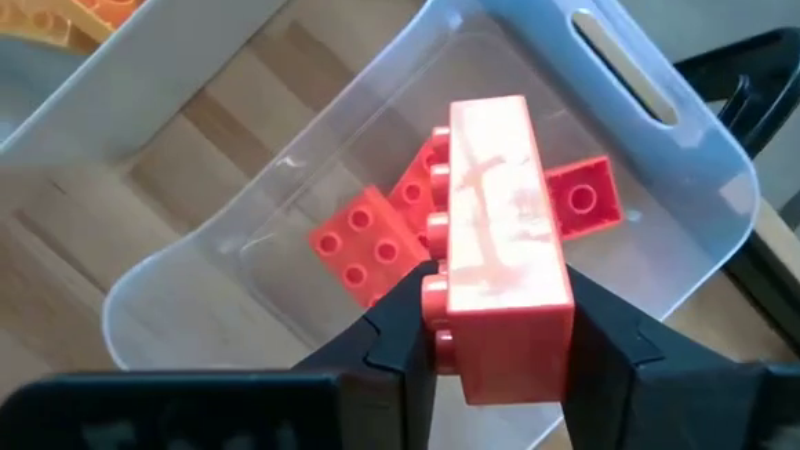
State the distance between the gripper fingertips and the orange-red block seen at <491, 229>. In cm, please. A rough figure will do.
roughly 3 cm
